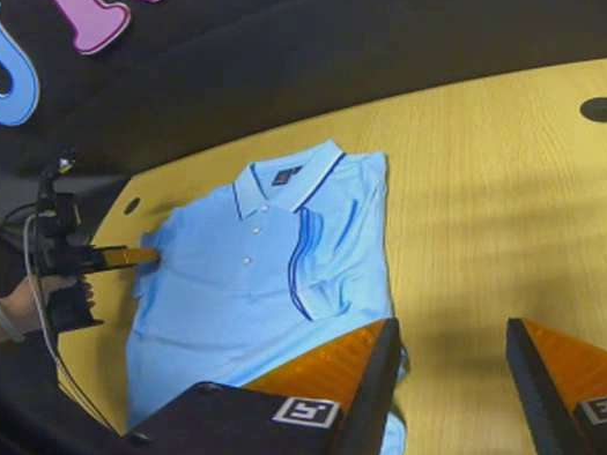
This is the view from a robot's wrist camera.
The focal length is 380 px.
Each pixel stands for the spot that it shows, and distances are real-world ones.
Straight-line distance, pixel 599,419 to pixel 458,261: 259 millimetres.
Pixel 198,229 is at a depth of 551 millimetres.
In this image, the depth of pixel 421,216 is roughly 351 millimetres.
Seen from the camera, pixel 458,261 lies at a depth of 299 millimetres.
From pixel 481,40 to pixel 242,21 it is 324 millimetres.
